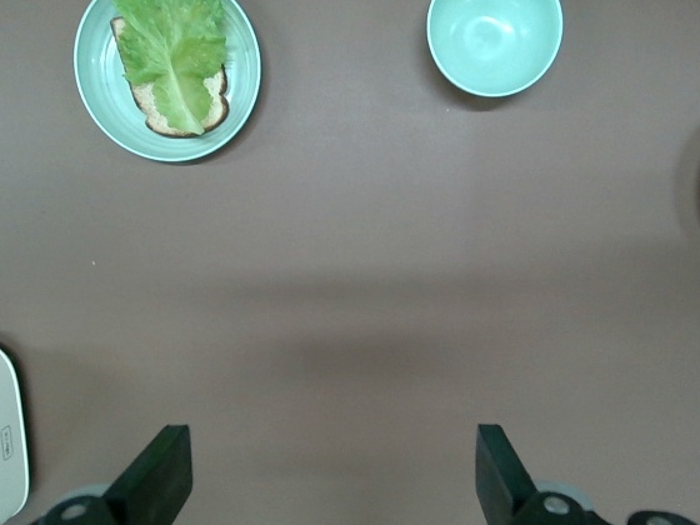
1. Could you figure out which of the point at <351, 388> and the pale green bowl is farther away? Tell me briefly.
The point at <351, 388> is the farther one.
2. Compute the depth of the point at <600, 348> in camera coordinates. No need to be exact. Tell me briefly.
Somewhere near 57 centimetres.
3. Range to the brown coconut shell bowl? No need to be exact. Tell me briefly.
I don't see any brown coconut shell bowl in this image.
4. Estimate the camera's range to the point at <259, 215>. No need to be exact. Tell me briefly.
Looks like 56 centimetres.
